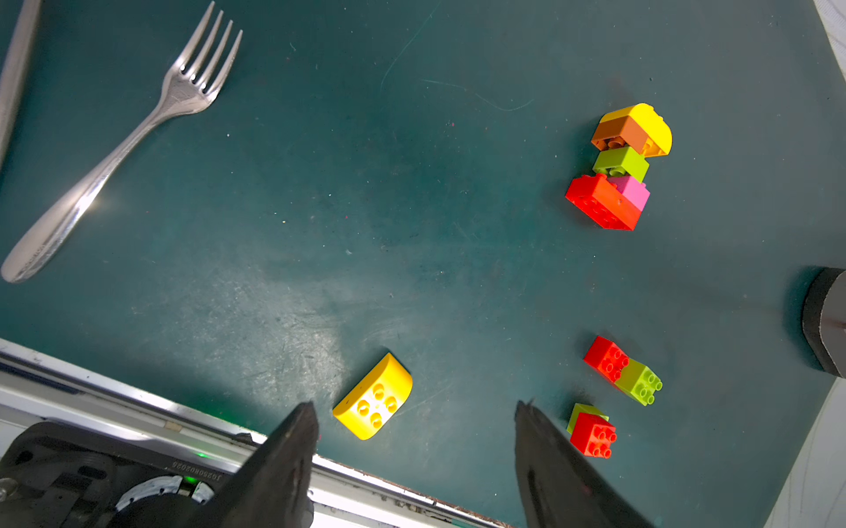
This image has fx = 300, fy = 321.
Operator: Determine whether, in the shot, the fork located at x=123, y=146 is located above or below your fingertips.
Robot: above
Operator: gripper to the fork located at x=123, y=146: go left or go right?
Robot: left
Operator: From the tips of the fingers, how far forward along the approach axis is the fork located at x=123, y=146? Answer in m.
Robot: 0.126
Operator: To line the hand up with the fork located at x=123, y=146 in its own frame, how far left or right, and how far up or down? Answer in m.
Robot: 0.180 left, 0.063 up
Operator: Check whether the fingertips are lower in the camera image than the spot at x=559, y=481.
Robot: no
